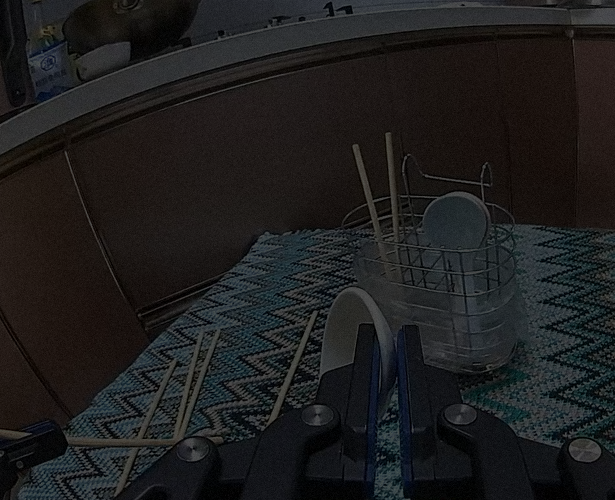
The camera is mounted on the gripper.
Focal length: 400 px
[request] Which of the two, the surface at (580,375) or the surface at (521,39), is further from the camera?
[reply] the surface at (521,39)
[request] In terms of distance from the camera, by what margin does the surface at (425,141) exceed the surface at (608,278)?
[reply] 40.4 cm
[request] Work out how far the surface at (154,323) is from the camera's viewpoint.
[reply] 68.7 cm
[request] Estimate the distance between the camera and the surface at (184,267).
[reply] 67.9 cm
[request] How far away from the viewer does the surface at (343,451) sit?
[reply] 7.6 cm
